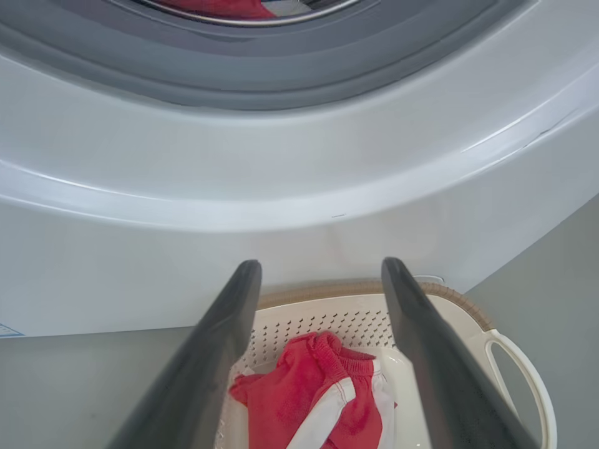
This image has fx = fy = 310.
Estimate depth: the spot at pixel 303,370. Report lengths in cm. 29.4 cm.
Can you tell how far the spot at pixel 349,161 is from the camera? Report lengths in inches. 8.1 in.
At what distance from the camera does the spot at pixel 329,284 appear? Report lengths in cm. 31.3 cm.
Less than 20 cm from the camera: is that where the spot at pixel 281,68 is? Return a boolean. True
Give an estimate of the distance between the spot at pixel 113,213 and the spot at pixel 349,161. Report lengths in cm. 15.7 cm.
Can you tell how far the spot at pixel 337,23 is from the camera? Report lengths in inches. 6.5 in.
